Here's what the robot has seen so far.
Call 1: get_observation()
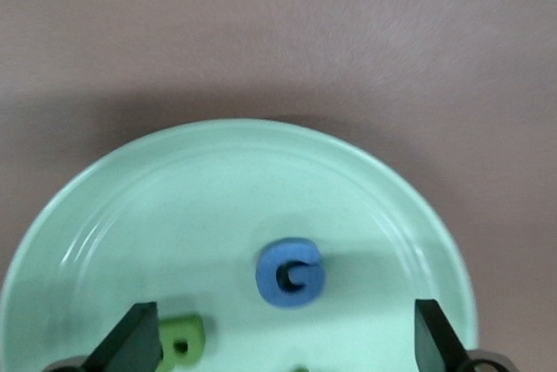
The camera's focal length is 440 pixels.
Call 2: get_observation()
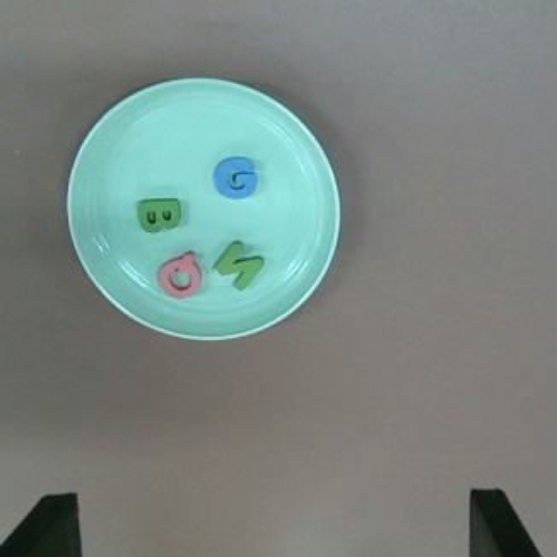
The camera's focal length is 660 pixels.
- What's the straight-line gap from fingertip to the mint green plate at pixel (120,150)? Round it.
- 15 in
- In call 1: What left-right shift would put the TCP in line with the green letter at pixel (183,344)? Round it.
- left 2 in
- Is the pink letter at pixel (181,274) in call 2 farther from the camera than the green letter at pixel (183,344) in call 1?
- yep
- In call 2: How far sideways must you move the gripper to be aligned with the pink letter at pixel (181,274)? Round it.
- left 4 in
